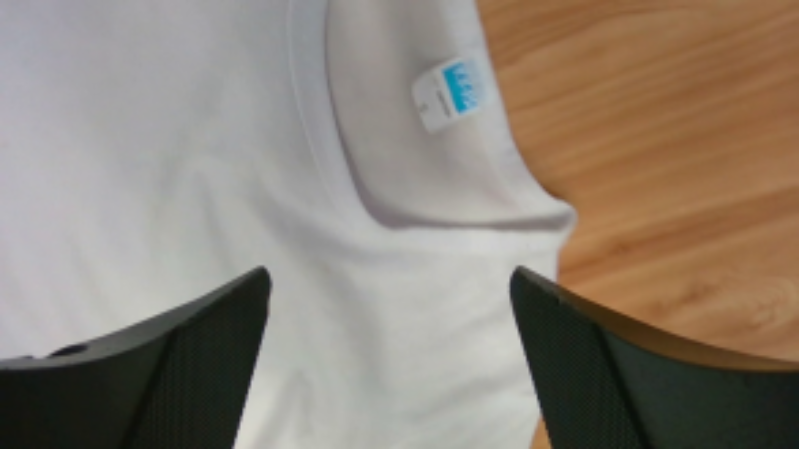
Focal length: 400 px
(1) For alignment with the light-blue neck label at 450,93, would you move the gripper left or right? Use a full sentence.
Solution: With respect to the fingers, the light-blue neck label at 450,93 is located on the right.
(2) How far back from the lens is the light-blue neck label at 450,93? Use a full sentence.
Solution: The light-blue neck label at 450,93 has a depth from the camera of 185 millimetres.
